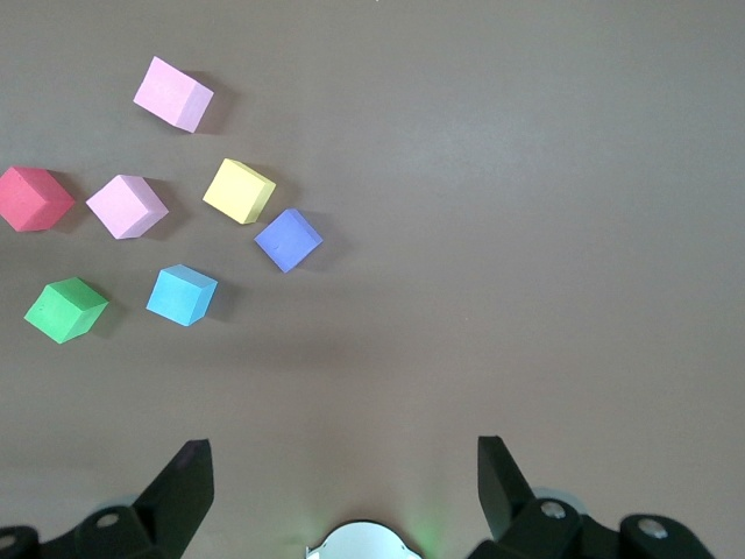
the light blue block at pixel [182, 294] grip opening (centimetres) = 7.3
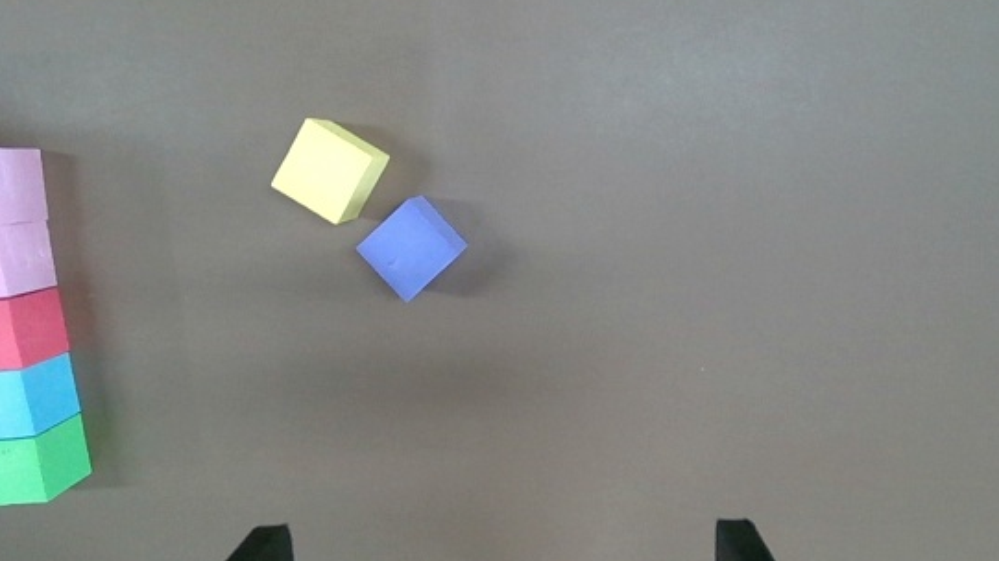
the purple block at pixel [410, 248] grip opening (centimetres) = 6.7
